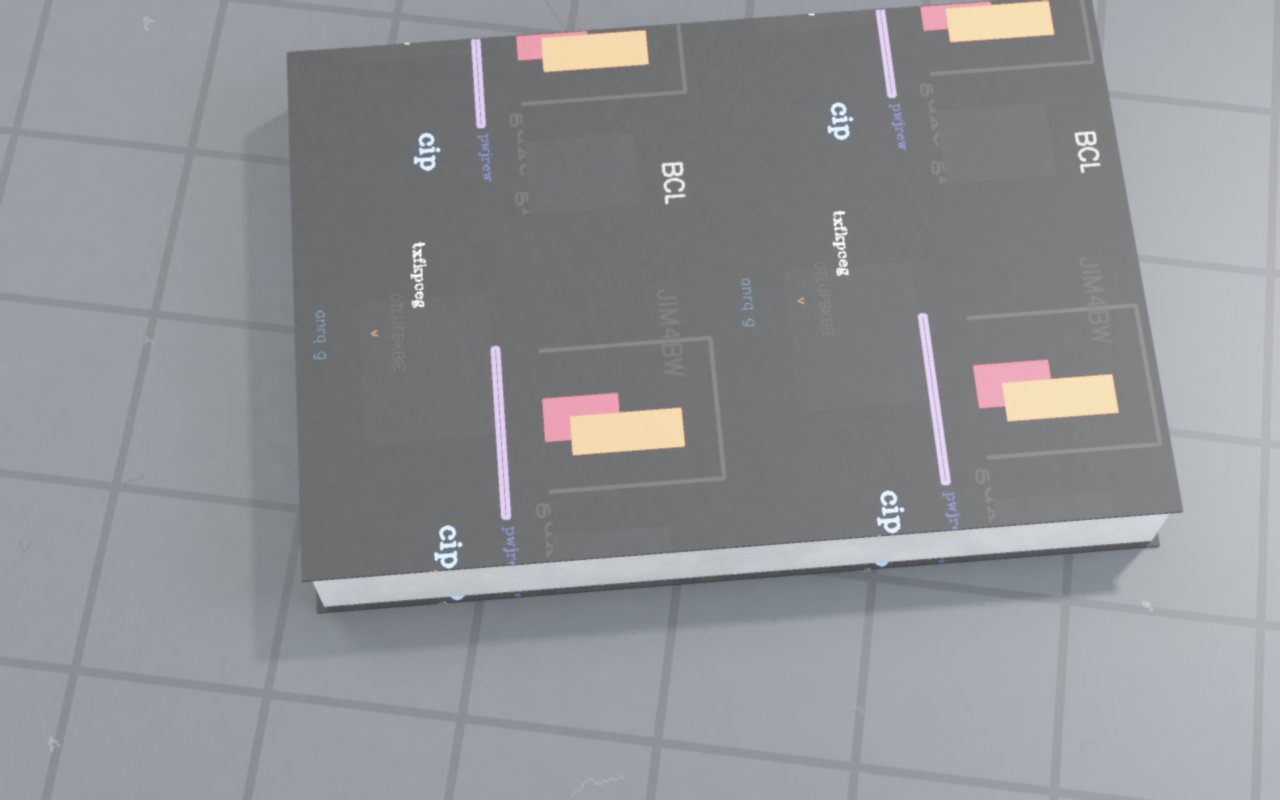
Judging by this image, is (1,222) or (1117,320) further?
(1,222)

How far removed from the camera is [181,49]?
2.148 feet

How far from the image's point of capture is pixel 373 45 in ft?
2.149

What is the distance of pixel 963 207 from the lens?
23.75 inches

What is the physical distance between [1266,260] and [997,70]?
0.302 ft

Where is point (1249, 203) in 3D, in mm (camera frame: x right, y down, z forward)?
(170, -55, 636)

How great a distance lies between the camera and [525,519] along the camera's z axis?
57.2cm

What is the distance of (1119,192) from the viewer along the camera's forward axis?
1.984ft

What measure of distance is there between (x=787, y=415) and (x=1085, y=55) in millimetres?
134

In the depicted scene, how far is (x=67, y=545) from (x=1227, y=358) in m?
0.314

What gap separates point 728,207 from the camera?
60.3cm

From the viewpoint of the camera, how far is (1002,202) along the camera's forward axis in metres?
0.604

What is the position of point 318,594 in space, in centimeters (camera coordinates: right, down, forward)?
(-8.4, 5.1, 59.4)

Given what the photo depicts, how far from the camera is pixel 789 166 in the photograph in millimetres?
608

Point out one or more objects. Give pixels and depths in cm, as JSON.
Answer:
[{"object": "book", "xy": [716, 305], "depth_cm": 59.3}]

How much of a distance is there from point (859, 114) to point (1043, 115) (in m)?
0.049
